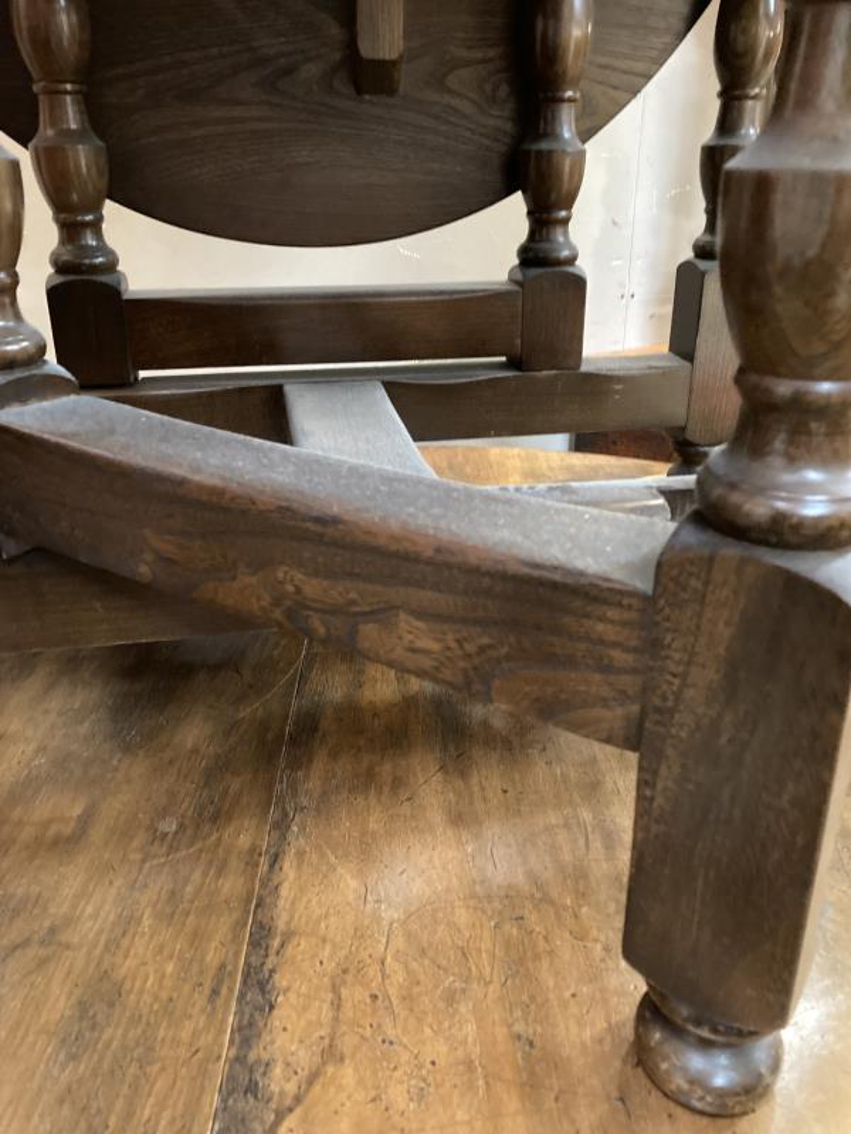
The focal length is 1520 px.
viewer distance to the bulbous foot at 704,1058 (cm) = 48.4
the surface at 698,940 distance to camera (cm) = 47.0
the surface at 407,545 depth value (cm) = 47.5
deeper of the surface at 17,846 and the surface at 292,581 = surface at 17,846
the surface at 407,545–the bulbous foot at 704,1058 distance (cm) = 18.8
